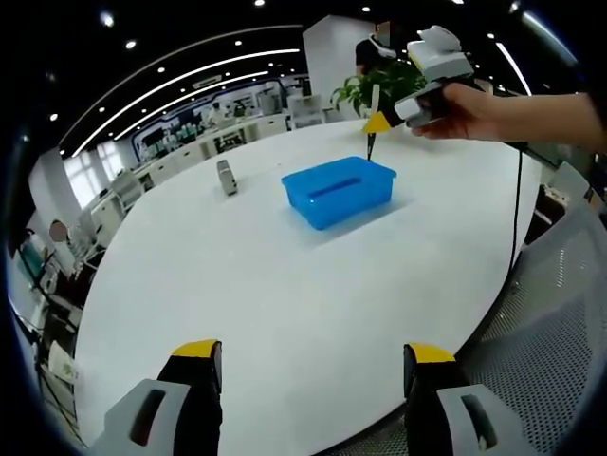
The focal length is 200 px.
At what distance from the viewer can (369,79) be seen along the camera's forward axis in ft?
1.713

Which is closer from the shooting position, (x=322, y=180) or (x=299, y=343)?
(x=299, y=343)

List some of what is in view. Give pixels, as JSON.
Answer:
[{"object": "container", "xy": [339, 190]}]

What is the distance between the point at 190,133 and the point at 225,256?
561.3 cm

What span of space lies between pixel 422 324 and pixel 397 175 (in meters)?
0.353

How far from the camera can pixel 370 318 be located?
0.618 ft

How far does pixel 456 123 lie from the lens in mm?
171

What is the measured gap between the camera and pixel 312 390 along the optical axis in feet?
0.469

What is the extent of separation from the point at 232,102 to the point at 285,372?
19.649ft

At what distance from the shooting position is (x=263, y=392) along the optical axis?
144mm

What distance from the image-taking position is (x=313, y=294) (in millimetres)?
220

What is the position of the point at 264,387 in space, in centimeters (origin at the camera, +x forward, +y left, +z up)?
(14.8, 4.7, -13.0)

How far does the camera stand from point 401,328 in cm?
17.4

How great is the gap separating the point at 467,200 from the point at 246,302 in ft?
1.419

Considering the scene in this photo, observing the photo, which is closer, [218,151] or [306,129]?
[306,129]

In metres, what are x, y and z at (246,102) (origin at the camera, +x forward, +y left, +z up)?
(4.163, 1.874, 3.927)

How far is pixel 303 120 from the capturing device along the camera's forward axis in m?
2.394

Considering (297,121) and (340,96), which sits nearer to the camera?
(340,96)
